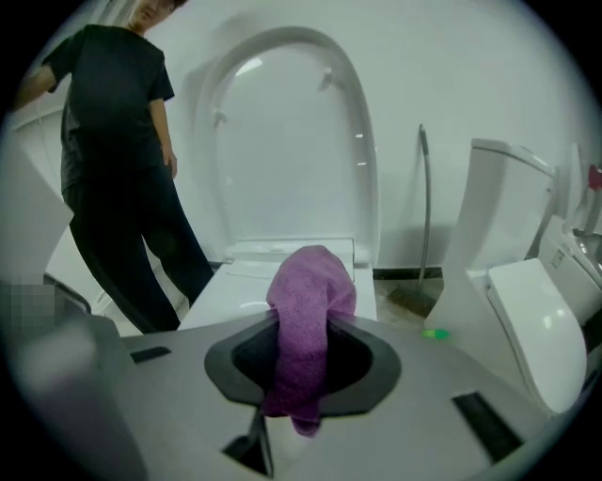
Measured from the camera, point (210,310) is 0.254 meters away.
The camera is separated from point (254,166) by 0.291 meters.
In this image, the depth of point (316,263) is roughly 0.114 meters.
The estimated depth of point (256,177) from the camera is 0.301 meters.
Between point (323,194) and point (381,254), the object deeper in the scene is point (381,254).
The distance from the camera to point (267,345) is 0.073 meters.
